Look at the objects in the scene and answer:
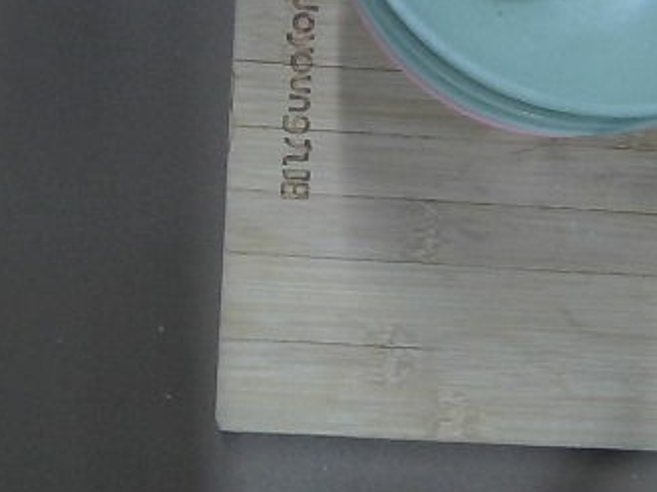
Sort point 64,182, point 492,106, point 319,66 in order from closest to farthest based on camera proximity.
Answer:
1. point 492,106
2. point 319,66
3. point 64,182

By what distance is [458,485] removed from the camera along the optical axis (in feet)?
1.12

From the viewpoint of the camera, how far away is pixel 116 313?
13.42 inches

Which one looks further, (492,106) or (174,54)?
(174,54)

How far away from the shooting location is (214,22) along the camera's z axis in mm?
328

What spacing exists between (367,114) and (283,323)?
0.259 ft

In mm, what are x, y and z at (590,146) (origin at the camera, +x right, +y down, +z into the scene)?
(91, -35, 316)

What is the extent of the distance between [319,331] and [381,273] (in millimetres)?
30

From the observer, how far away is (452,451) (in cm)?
34.1

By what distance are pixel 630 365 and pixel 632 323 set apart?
0.59 inches

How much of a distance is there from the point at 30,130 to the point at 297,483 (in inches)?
6.32

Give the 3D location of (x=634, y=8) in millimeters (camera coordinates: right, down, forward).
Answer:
(88, -68, 258)

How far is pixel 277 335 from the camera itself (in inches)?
12.86

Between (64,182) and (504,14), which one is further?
(64,182)

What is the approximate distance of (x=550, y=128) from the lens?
0.779 feet

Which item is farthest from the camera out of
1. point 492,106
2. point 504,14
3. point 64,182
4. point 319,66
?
point 64,182

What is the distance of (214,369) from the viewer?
0.34 m

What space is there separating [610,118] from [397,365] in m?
0.14

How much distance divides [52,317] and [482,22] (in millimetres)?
190

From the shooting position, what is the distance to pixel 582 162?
31.7 centimetres

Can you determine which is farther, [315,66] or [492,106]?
[315,66]

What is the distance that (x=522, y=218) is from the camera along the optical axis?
0.32 meters

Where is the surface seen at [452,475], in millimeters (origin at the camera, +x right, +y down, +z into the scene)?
(46, 84, 342)
